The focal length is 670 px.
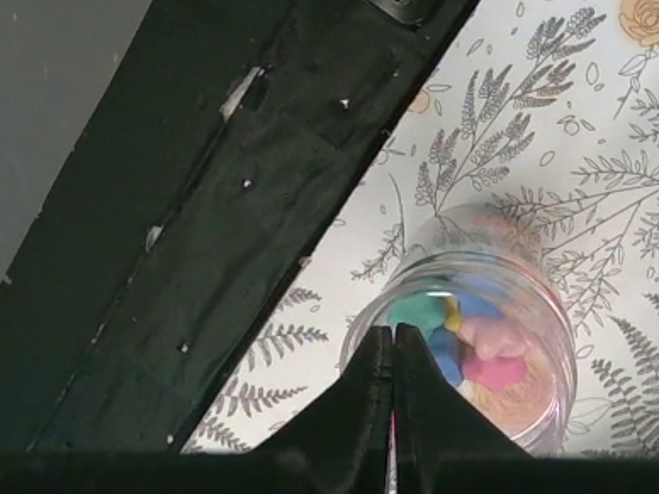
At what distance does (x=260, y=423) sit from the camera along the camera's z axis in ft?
1.112

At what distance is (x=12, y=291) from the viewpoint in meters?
0.358

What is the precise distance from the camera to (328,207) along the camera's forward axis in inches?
12.29

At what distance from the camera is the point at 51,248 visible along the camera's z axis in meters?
0.347

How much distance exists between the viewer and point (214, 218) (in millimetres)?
325

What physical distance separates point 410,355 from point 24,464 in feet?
0.302

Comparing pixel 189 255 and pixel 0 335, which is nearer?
pixel 189 255

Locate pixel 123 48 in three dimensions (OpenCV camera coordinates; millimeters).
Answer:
(-94, -91, 319)

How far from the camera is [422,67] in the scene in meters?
0.292

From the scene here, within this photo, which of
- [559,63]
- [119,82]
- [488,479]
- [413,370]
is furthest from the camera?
[119,82]

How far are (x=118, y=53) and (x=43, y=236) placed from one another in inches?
3.91

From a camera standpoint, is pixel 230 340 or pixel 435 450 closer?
pixel 435 450

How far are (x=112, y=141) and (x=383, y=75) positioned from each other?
132 mm

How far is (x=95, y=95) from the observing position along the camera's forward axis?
0.327 metres

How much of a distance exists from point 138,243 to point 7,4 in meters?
0.126

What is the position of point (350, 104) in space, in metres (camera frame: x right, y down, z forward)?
(0.010, -0.064, 0.302)

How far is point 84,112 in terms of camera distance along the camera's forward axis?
329 millimetres

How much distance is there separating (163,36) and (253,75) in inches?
1.79

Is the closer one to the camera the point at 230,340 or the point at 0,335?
the point at 230,340

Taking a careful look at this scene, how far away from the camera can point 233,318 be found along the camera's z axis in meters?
0.334

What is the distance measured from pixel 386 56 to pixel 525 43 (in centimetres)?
6.0

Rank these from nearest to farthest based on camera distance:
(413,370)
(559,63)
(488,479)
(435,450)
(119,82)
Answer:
(488,479), (435,450), (413,370), (559,63), (119,82)

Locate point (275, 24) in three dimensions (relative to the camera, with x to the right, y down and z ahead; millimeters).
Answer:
(-23, -99, 301)
